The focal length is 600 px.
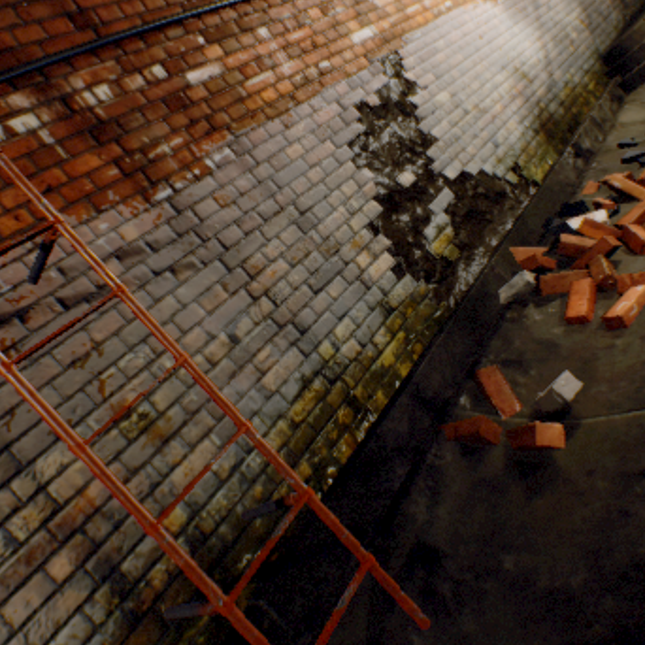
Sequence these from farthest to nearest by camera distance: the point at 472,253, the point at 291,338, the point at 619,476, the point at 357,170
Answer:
the point at 472,253 > the point at 357,170 > the point at 291,338 > the point at 619,476

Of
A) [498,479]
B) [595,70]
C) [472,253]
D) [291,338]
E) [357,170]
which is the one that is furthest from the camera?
[595,70]

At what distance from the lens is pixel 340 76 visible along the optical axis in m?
3.98

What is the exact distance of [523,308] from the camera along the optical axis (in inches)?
142

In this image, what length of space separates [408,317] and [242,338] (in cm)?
107

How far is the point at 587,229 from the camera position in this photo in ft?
12.9

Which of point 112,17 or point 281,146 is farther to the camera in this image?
point 281,146

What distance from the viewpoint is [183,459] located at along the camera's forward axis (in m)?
2.47

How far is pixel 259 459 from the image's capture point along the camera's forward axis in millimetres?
2646

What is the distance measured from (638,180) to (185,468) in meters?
3.75

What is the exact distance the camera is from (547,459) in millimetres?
2571

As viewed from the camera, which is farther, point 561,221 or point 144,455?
point 561,221

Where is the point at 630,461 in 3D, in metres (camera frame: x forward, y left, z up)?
(2.29, -1.15, -0.50)

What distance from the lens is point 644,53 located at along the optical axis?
21.2 ft

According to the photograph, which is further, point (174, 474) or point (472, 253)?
point (472, 253)

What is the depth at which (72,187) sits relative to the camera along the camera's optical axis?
2.62 m

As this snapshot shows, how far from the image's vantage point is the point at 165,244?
109 inches

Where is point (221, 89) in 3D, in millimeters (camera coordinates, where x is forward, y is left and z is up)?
(3310, 569, 1332)

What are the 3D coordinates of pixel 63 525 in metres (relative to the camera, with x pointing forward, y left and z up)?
(2.18, 0.87, -0.67)

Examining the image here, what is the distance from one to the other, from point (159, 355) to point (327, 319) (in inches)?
35.8

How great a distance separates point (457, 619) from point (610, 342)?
159 centimetres

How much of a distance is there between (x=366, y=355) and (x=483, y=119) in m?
2.73

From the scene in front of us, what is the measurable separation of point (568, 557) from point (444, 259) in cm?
207
